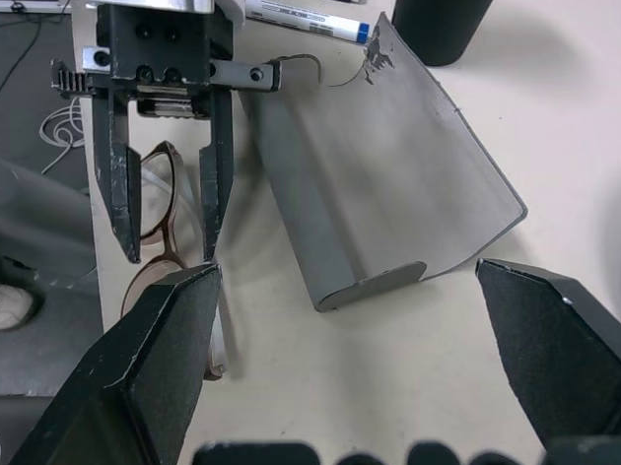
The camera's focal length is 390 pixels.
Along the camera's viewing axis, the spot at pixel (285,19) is 23 cm out.
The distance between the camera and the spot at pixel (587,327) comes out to 6 cm.
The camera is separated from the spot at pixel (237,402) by 15 cm.
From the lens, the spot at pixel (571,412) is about 7 cm away.
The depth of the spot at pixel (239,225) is 19 cm.
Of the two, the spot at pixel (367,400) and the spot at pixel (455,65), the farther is the spot at pixel (455,65).
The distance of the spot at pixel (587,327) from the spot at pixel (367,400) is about 10 cm.
